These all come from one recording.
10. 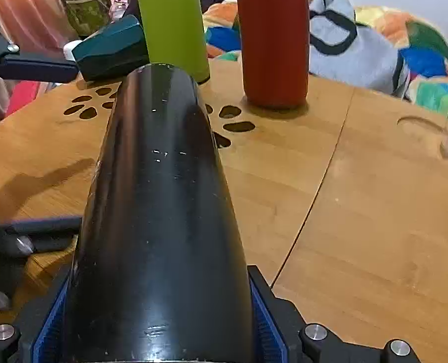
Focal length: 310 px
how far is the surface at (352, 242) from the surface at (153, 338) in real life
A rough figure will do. Somewhere around 5in.
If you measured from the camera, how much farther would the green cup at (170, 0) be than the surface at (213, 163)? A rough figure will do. The green cup at (170, 0) is 5in farther back.
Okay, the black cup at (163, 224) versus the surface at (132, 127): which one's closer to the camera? It looks like the black cup at (163, 224) is nearer.
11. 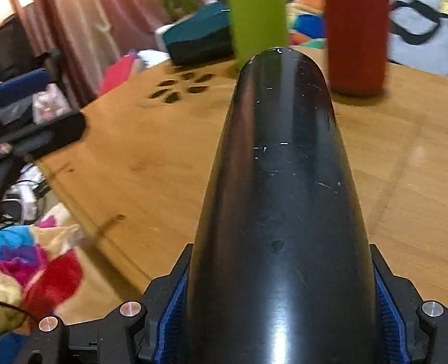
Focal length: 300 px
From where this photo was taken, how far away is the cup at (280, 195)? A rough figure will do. Roughly 4in.
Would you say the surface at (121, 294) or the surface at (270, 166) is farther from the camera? The surface at (121, 294) is deeper.
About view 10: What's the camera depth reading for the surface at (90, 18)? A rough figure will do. That's 63in.
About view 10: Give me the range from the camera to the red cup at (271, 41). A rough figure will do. 9in, roughly.
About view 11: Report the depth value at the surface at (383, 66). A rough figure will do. It's about 9in away.
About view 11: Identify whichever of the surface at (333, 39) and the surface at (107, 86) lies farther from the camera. The surface at (107, 86) is farther.
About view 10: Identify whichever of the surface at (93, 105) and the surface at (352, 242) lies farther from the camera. The surface at (93, 105) is farther.
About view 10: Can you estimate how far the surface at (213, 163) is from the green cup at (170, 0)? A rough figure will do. About 8in.
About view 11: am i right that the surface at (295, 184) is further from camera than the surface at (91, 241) No.
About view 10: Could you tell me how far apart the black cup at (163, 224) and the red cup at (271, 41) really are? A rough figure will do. Estimated: 8in.
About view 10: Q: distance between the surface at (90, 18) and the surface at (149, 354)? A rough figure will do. They're about 80in apart.
